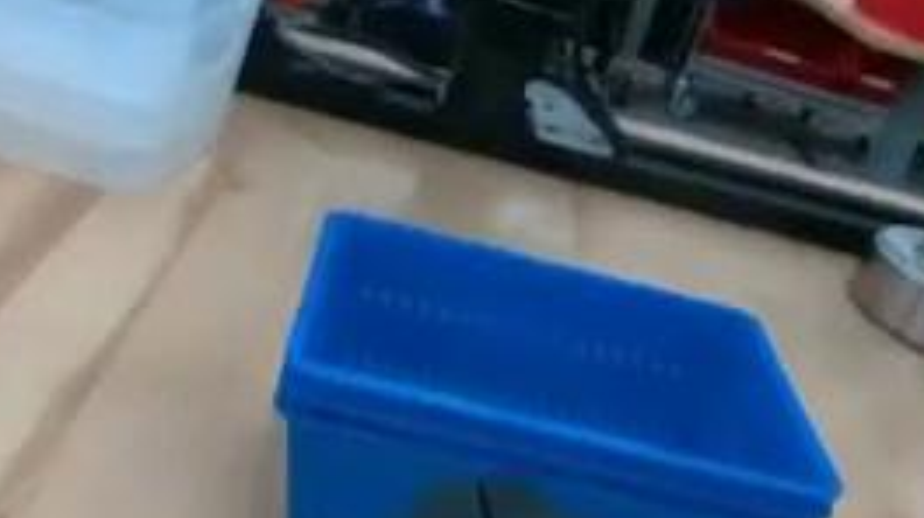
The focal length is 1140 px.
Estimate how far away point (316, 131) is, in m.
0.656
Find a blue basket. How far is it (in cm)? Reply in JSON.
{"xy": [491, 362], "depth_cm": 38.4}
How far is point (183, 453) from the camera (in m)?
0.357
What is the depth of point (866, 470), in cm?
45.0
